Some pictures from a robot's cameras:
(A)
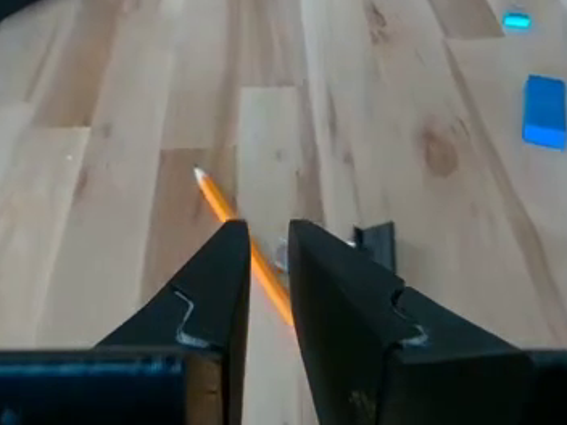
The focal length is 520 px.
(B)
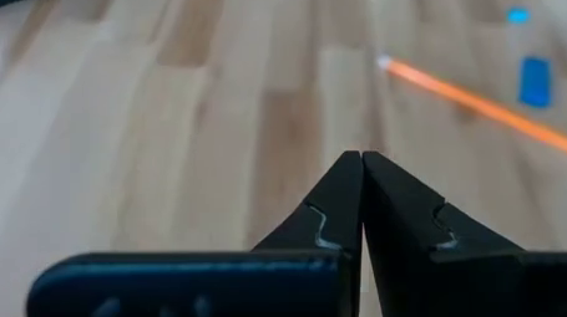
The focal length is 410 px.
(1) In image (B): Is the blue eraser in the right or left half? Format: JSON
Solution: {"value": "right"}
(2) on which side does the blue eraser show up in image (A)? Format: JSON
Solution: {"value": "right"}
